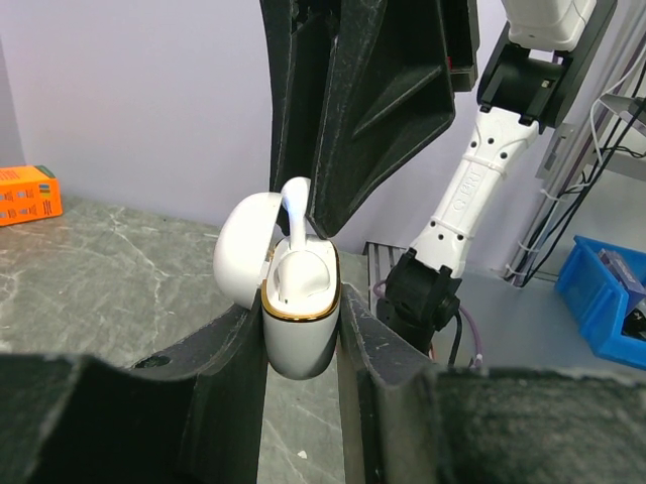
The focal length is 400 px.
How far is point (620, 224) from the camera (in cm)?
74.9
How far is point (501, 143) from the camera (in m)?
0.433
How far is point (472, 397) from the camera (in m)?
0.033
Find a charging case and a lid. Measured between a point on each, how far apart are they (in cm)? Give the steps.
Charging case: pixel (299, 327), depth ≈ 10.4 cm
Lid: pixel (247, 231), depth ≈ 11.5 cm
Difference in the image plane ≈ 3.0 cm
Depth difference = 11.5 − 10.4 = 1.1 cm
Straight-line distance = √(difference in the image plane² + depth difference²) = √(3.0² + 1.1²) = 3.2 cm
